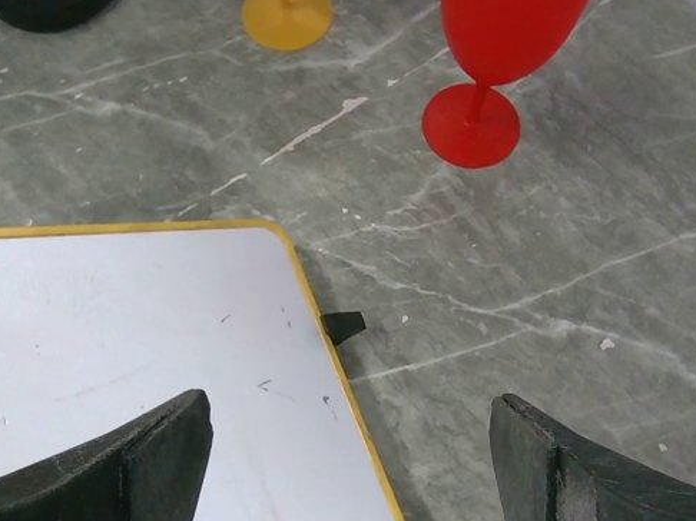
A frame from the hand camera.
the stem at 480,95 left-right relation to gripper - Right.
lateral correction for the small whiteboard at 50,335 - Left.
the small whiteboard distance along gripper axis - 92 millimetres.
